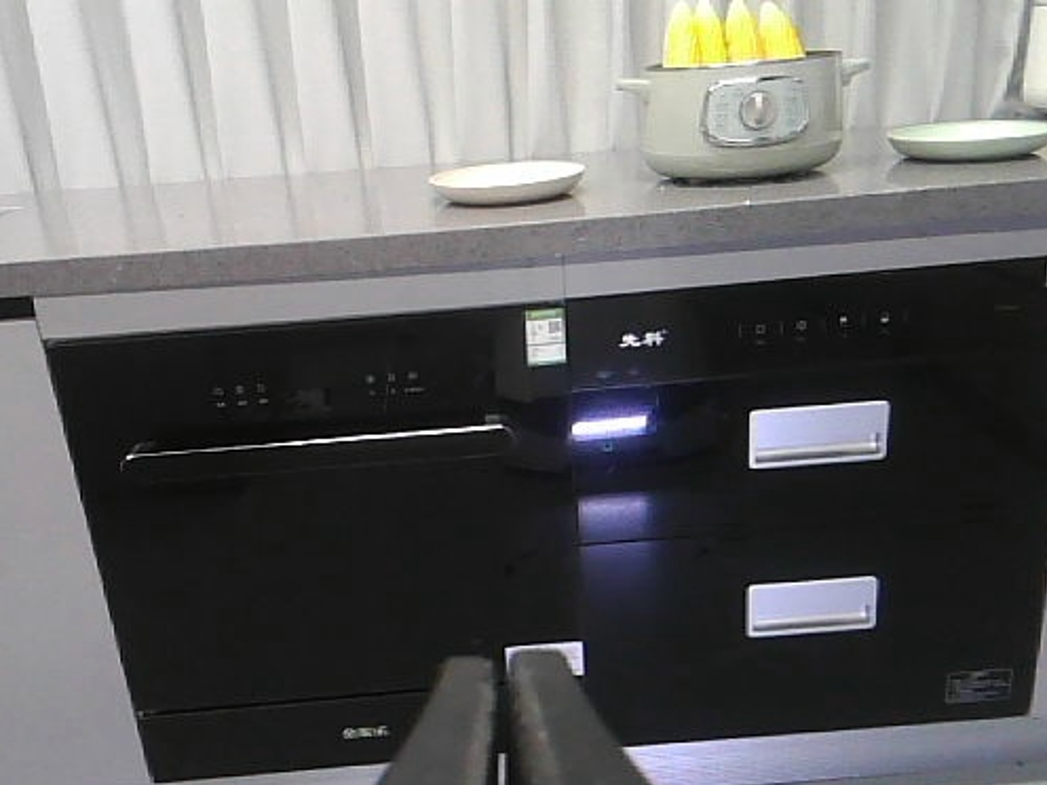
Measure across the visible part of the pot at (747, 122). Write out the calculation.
Physical size ~ 12.4 cm
Endpoints: (742, 64), (752, 178)
Size in the image = sqrt((752 - 742)**2 + (178 - 64)**2) = 114 px
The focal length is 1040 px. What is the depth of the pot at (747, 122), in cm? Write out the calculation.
Distance = focal length * physical size / size in the image = 1040 * 12.4 / 114 = 113.1 cm
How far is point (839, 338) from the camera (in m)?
1.186
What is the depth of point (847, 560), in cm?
130.0
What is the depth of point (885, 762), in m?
1.430
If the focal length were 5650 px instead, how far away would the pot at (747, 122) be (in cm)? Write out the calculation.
Distance = focal length * physical size / size in the image = 5650 * 12.4 / 114 = 614.6 cm
